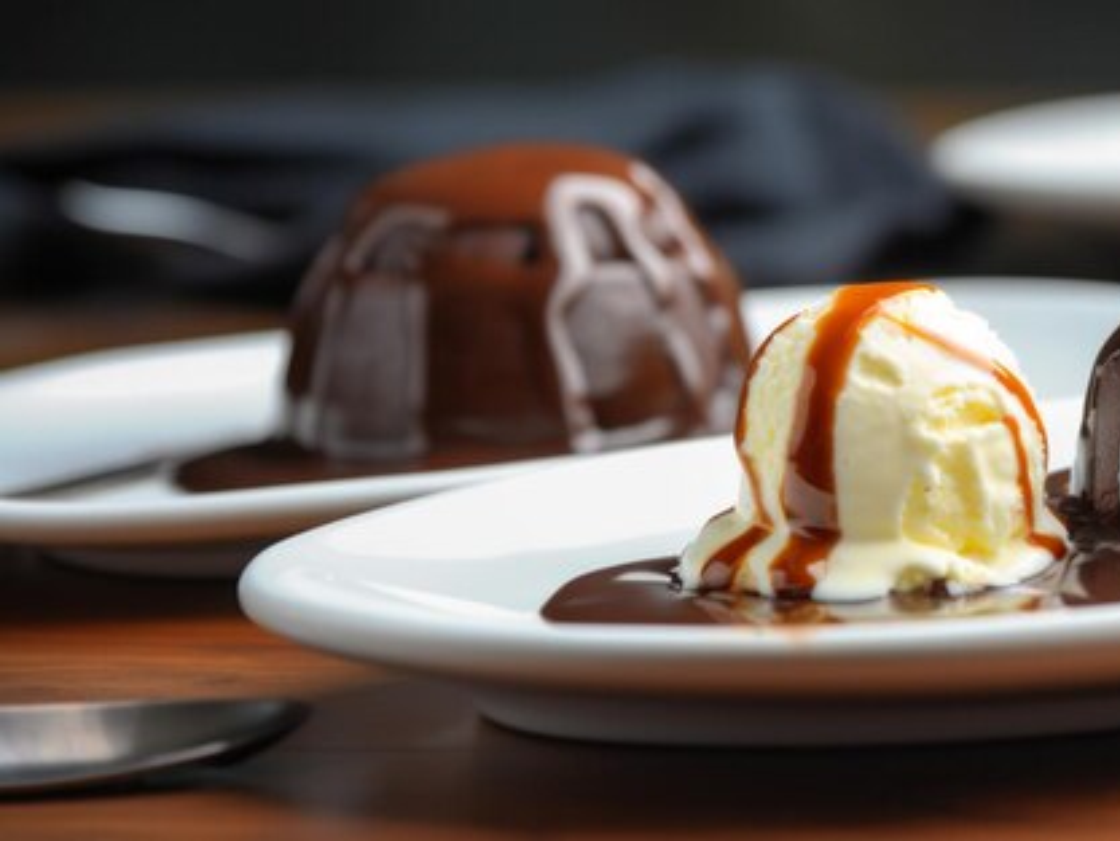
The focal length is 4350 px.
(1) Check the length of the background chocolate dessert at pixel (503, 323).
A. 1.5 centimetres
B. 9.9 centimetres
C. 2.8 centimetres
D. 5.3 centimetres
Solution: B.
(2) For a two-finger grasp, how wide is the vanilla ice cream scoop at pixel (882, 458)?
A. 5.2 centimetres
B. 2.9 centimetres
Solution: A.
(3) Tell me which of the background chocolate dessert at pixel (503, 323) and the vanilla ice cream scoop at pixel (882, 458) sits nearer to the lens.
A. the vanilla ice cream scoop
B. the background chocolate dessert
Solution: A.
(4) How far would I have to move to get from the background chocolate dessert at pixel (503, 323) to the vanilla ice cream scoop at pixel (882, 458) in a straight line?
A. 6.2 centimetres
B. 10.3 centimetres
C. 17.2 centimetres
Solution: C.
